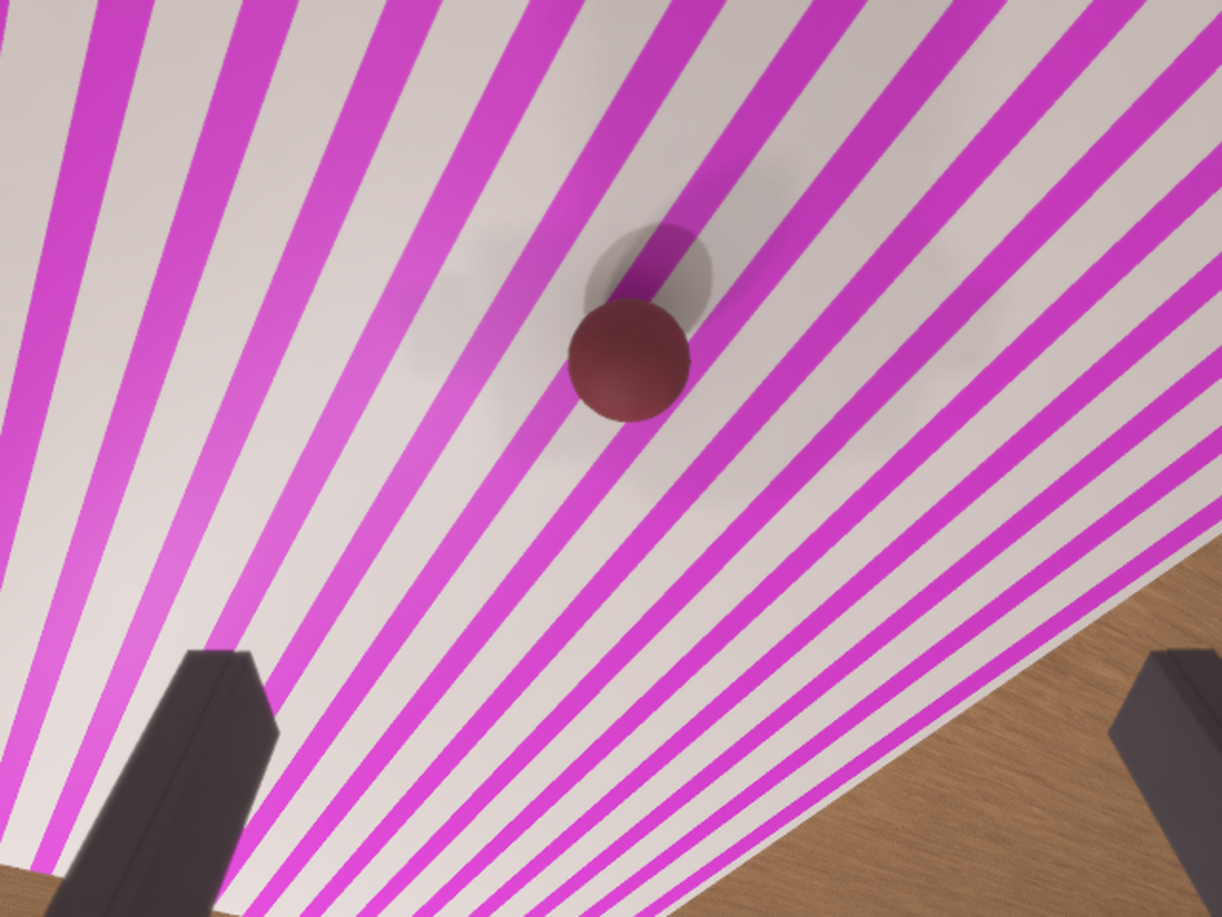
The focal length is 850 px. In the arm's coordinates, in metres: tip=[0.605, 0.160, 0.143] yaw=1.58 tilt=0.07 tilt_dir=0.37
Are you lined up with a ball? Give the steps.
Ball: pixel (629, 360)
Going straight down, the gripper lands at: (639, 211)
Error right in the image ≈ -0.003 m
Error up in the image ≈ -0.026 m
Image right, in the arm's axes = (cos(yaw), sin(yaw)) = (cos(1.58), sin(1.58)) = (-0.009, 1.000)
Image up, in the arm's axes = (-sin(yaw), cos(yaw)) = (-1.000, -0.009)
Move = error right * image right + error up * image up = -0.003 * (-0.009, 1.000) + (-0.026) * (-1.000, -0.009) = (0.026, -0.003) m
New position = tip + move = (0.605, 0.160) + (0.026, -0.003) = (0.631, 0.157) m
Distance to move = sqrt(0.026^2 + (-0.003)^2) = 0.026 m
Lined up (within 0.02 m)? 0.026 >= 0.02, so no
